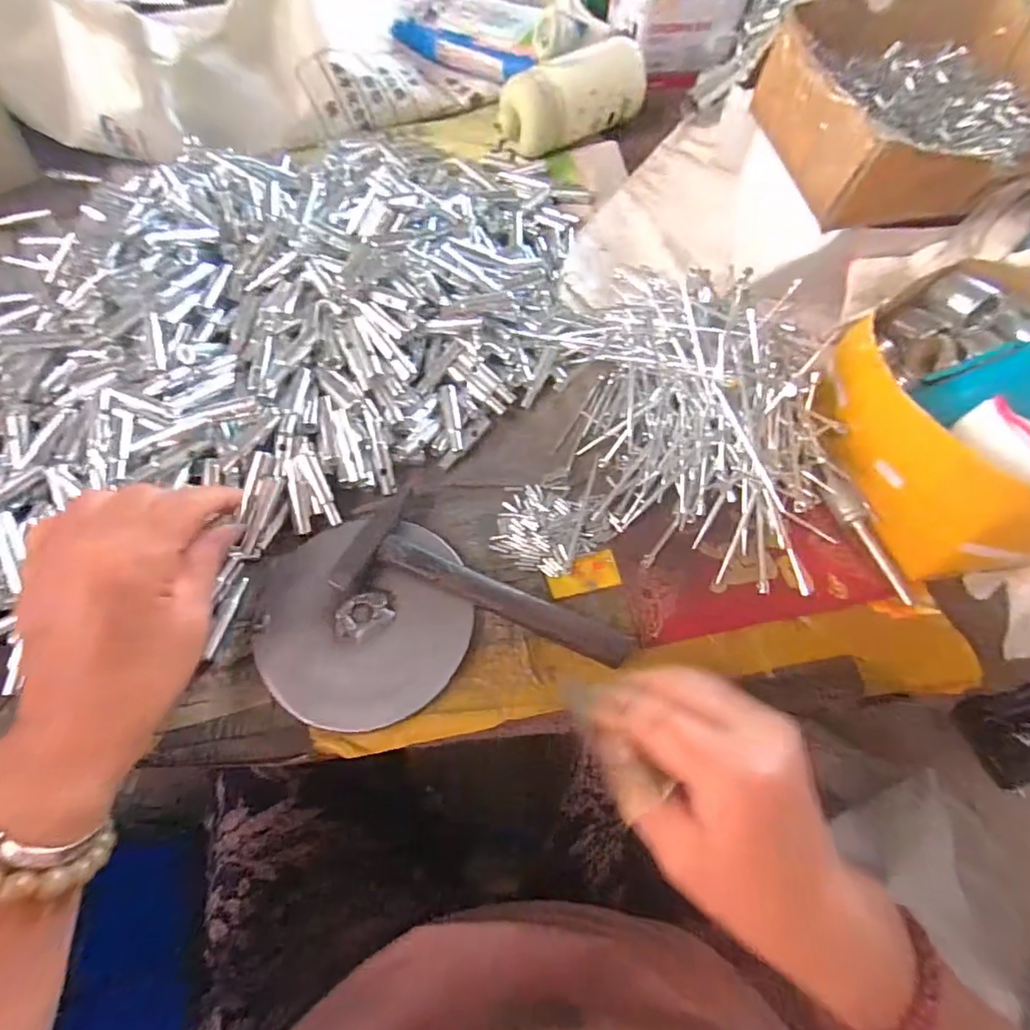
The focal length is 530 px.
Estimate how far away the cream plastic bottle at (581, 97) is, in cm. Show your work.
Edges: (496, 125), (646, 70)
True size across the line of sight ≈ 15.7 cm
Size in pixels = √((646 − 496)² + (125 − 70)²) = 160 px
Distance from the camera = focal length × true size ÷ size in pixels = 530 × 15.7 ÷ 160 = 52.0 cm
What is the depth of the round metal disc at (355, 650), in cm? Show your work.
Edges: (270, 565), (434, 699)
True size across the line of sight ≈ 12.6 cm
Size in pixels = √((434 − 270)² + (699 − 565)²) = 212 px
Distance from the camera = focal length × true size ÷ size in pixels = 530 × 12.6 ÷ 212 = 31.5 cm
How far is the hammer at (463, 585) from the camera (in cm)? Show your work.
Edges: (334, 566), (635, 648)
True size across the line of sight ≈ 19.0 cm
Size in pixels = √((635 − 334)² + (648 − 566)²) = 312 px
Distance from the camera = focal length × true size ÷ size in pixels = 530 × 19.0 ÷ 312 = 32.3 cm
